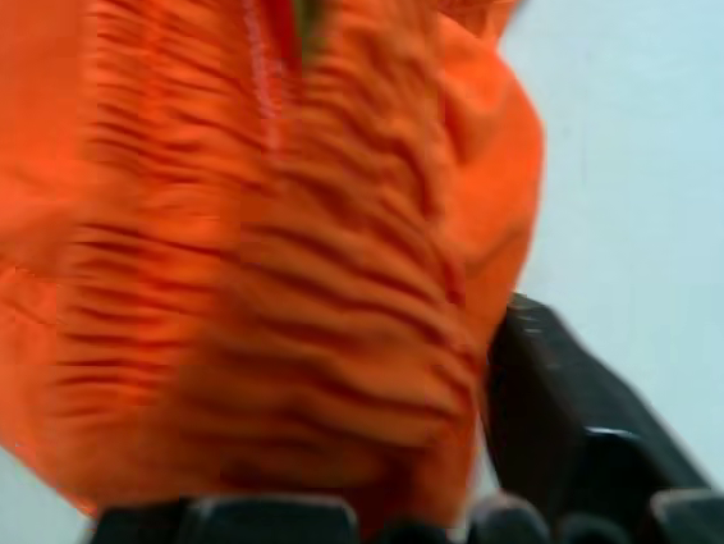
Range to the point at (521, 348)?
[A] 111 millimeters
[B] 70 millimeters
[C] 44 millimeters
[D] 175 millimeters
B
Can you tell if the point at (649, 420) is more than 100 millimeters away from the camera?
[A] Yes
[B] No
B
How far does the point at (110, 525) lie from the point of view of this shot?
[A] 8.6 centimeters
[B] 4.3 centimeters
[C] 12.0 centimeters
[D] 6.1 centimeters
D
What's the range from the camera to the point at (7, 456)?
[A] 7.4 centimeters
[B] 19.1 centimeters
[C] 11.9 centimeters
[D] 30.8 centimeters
C
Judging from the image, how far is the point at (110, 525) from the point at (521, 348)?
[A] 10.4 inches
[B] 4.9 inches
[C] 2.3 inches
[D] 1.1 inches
C
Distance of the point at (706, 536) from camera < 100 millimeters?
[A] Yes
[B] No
A
